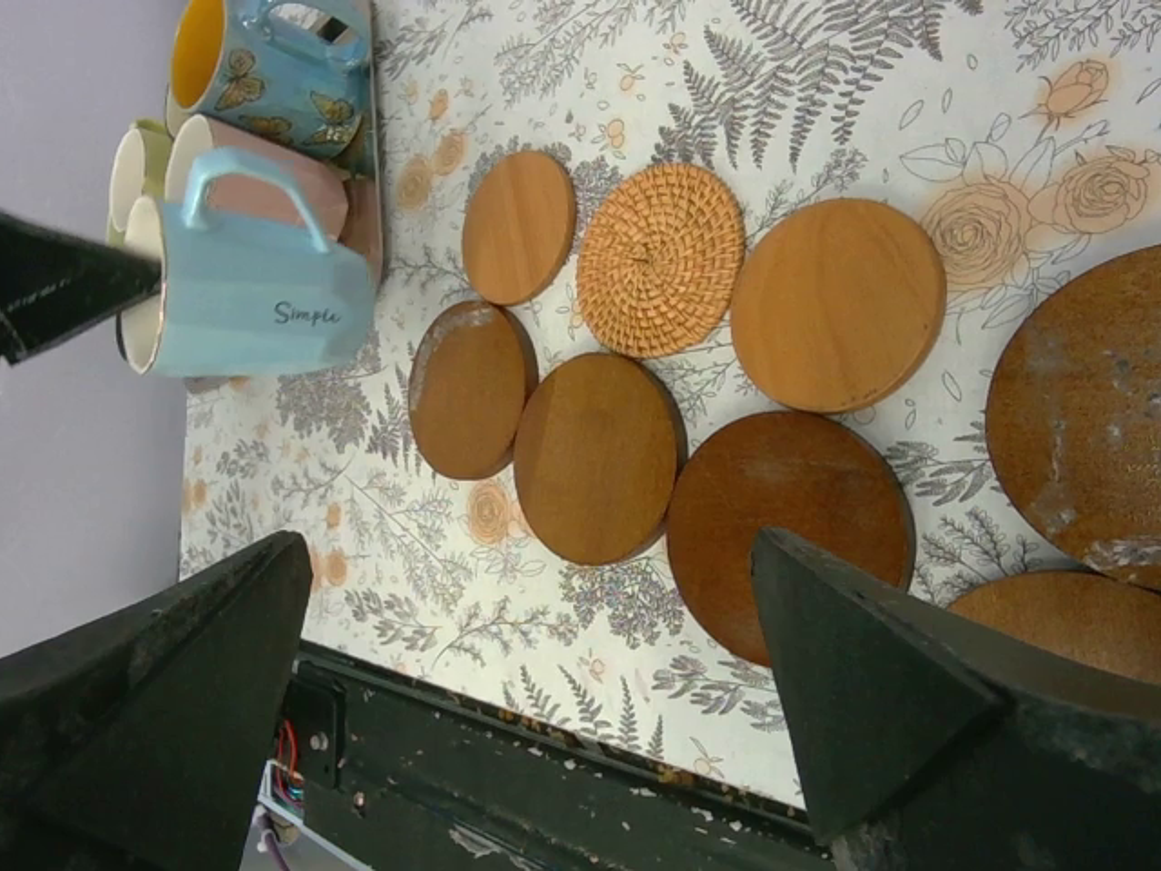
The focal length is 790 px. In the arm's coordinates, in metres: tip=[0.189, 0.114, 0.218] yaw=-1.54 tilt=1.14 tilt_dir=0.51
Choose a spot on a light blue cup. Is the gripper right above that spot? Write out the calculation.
Light blue cup: pixel (247, 291)
Spot straight below the gripper: (931, 514)
Gap right in the picture ≈ -0.247 m
Gap up in the picture ≈ 0.104 m
Picture right, in the arm's axes = (cos(yaw), sin(yaw)) = (cos(-1.54), sin(-1.54)) = (0.031, -1.000)
Picture up, in the arm's axes = (-sin(yaw), cos(yaw)) = (1.000, 0.031)
Move = gap right · picture right + gap up · picture up = -0.247 · (0.031, -1.000) + 0.104 · (1.000, 0.031) = (0.096, 0.250) m
Goal = tip + move = (0.189, 0.114) + (0.096, 0.250) = (0.285, 0.364) m
Length of the move = √(0.096² + 0.250²) = 0.268 m
Lined up (within 0.02 m)? 0.268 ≥ 0.02, so no
